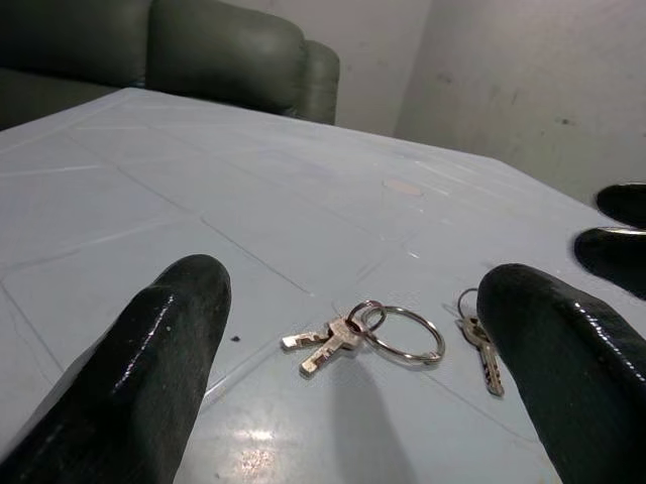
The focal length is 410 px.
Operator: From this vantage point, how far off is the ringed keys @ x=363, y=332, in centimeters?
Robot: 19.0
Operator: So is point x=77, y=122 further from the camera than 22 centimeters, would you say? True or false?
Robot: True
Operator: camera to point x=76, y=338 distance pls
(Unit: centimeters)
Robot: 15.0
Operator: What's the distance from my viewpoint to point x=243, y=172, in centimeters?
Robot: 39.2
